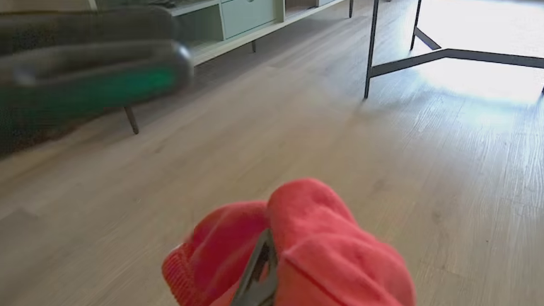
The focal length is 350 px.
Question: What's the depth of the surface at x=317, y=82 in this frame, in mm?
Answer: Approximately 1530mm.

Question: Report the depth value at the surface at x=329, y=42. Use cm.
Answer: Approximately 197.0cm.

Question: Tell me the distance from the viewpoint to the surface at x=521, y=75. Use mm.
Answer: Approximately 1400mm.

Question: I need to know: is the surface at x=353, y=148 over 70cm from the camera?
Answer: Yes.

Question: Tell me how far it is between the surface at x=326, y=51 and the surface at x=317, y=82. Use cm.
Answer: Approximately 41.7cm.

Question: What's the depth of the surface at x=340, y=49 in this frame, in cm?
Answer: Approximately 186.8cm.

